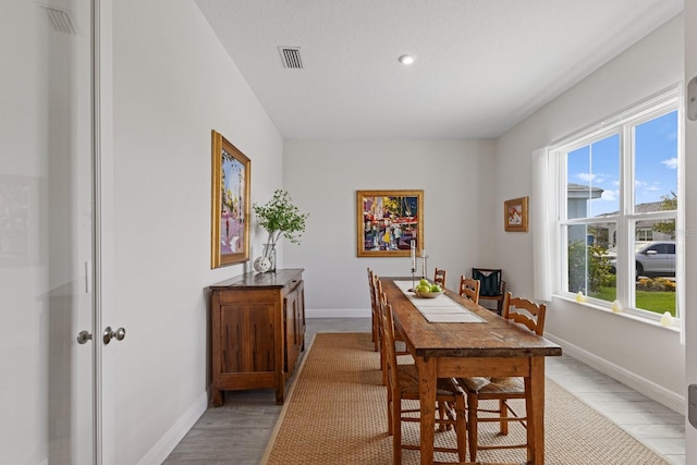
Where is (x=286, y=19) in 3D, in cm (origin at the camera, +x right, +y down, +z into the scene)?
(-45, -157, 272)

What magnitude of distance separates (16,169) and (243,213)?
263 centimetres

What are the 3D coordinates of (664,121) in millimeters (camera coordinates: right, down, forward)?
(2523, -886, 2959)

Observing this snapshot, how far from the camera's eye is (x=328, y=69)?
11.5 ft

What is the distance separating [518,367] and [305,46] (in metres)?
2.82

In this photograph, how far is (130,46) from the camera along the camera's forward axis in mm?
1790

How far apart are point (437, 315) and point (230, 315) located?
151cm

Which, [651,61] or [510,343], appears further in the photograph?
[651,61]

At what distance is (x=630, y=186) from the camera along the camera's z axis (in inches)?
128

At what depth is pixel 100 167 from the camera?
4.43 ft

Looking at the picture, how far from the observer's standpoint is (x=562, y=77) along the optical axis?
370cm

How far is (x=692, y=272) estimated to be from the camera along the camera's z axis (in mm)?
624

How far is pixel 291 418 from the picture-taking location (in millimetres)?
2588

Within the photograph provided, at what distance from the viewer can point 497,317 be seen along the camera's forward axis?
233 centimetres

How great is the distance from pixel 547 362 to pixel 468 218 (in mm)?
2721

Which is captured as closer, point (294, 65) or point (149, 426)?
point (149, 426)

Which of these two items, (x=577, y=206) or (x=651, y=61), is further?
(x=577, y=206)

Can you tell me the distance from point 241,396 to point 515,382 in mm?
2062

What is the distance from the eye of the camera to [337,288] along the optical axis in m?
5.97

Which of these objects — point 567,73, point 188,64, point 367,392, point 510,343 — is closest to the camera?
point 510,343

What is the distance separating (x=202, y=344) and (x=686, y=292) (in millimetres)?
2700

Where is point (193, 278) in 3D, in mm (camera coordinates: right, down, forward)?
(-1058, 312, 2529)

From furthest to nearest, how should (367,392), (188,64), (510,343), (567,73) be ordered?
(567,73) > (367,392) > (188,64) > (510,343)
